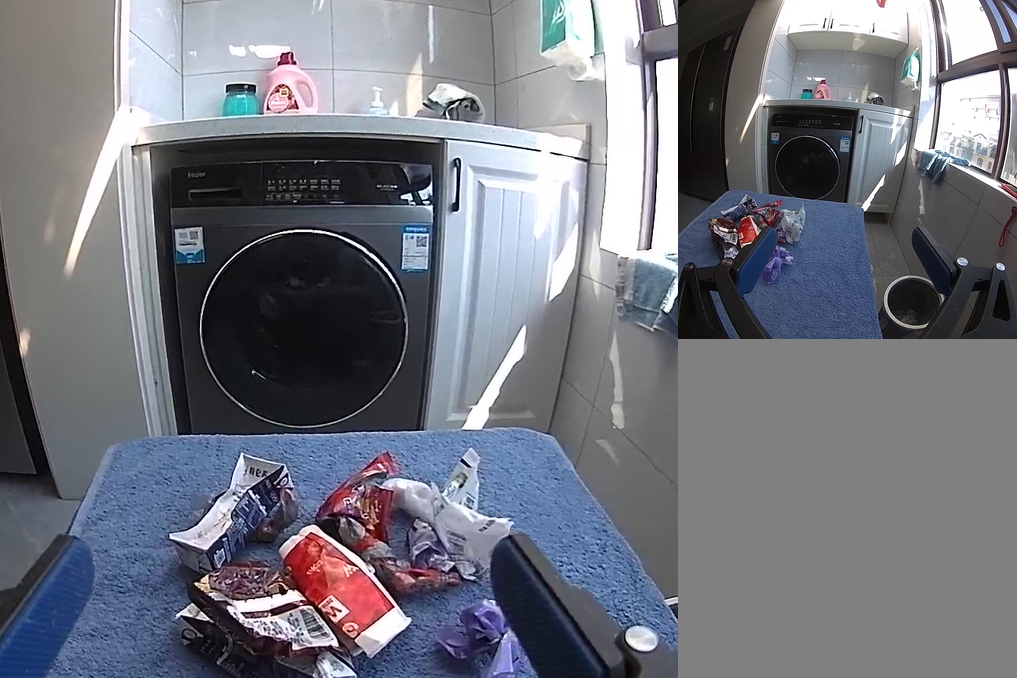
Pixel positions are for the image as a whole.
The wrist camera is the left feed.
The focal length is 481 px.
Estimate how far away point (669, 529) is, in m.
0.743
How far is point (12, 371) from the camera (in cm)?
112.7
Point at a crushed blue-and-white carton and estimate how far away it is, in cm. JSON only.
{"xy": [233, 517], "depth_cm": 42.6}
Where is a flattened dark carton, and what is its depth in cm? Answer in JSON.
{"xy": [268, 668], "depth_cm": 29.8}
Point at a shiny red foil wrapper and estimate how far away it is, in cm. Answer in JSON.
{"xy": [362, 497], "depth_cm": 43.7}
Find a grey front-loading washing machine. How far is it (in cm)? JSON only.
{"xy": [300, 294], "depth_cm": 106.6}
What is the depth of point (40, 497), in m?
1.264
